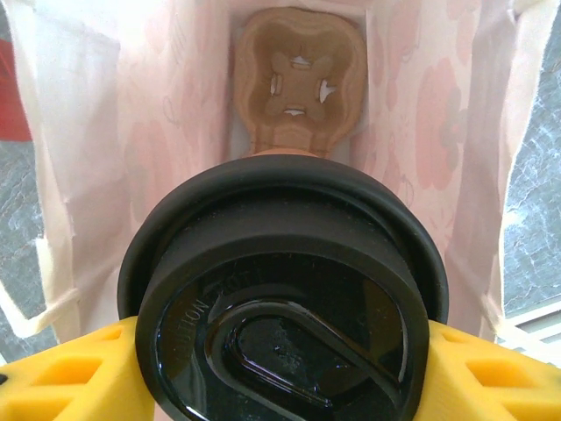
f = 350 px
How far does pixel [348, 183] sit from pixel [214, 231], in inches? approx 1.3 in
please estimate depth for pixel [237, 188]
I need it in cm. Around 7.9 cm.
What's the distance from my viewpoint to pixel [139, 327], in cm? Pixel [139, 327] sits about 7.6 cm away.
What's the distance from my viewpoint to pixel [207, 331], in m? Around 0.080 m.
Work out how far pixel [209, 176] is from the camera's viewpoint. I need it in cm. The camera is 8.0 cm from pixel [209, 176].
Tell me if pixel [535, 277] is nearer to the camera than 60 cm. yes
